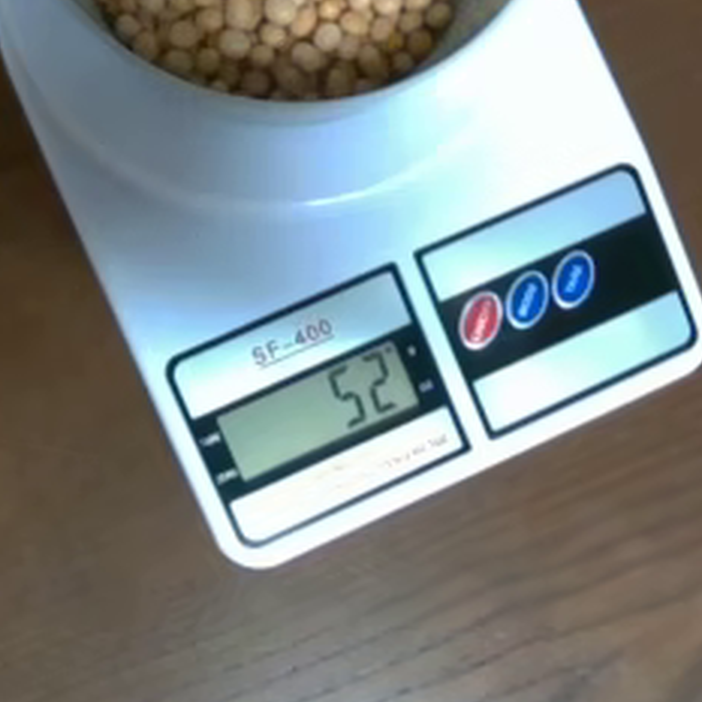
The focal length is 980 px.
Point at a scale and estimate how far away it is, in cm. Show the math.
Location: (444, 351)
Endpoints: (78, 233), (603, 63)
Size in the image = sqrt((603 - 78)^2 + (233 - 63)^2) = 552 px
Actual size ≈ 15.1 cm
Depth = focal length * actual size / size in the image = 980 * 15.1 / 552 = 26.8 cm
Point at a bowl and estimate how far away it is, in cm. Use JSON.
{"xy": [290, 79], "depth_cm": 23.0}
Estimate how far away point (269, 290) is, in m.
0.258
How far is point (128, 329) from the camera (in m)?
0.254
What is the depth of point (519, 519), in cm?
28.3
